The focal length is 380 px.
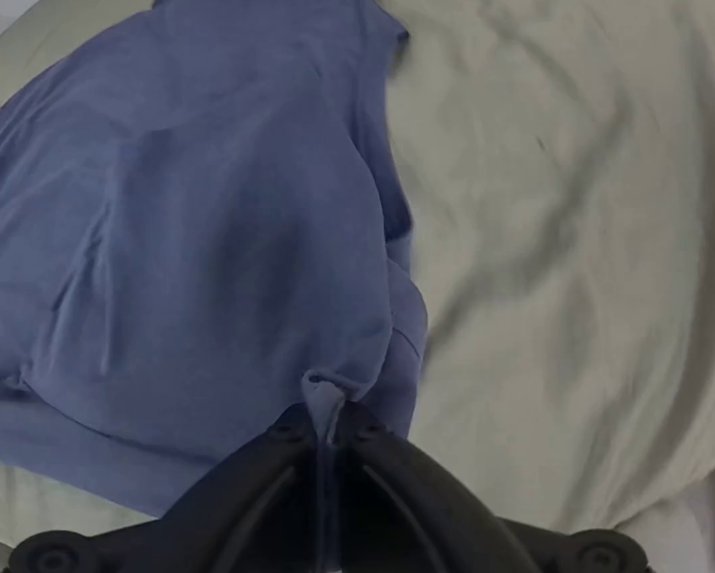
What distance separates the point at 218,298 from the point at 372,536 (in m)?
0.12

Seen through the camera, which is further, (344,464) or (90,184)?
(90,184)

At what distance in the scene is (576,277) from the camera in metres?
0.15

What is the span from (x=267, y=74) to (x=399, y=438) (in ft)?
0.71

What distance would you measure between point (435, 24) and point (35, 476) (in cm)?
39.1

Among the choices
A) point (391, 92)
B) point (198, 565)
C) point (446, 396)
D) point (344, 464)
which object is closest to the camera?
point (198, 565)

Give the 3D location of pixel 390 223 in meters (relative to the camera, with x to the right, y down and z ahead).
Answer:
(0.015, -0.028, 0.170)

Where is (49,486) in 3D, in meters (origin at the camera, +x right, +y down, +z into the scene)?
(-0.177, 0.126, 0.156)

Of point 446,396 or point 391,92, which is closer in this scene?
point 446,396

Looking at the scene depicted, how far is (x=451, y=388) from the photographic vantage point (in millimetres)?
144

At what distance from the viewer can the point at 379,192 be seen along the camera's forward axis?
175mm

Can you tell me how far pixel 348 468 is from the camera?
8.4 centimetres

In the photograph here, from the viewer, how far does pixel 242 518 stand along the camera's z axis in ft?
0.19

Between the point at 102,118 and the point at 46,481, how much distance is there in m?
0.27

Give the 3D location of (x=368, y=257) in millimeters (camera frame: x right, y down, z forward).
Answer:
(4, -11, 151)

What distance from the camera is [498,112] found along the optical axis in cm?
18.1

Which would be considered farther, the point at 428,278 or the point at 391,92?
the point at 391,92

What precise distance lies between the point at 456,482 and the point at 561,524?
3.63 inches

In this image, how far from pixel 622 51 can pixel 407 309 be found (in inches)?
9.07

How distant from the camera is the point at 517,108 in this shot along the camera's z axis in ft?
0.59

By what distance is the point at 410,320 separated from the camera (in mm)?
151

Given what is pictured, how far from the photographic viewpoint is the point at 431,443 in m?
0.14

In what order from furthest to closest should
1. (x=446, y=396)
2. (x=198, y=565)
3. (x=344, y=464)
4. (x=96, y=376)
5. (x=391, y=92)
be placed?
(x=391, y=92)
(x=96, y=376)
(x=446, y=396)
(x=344, y=464)
(x=198, y=565)
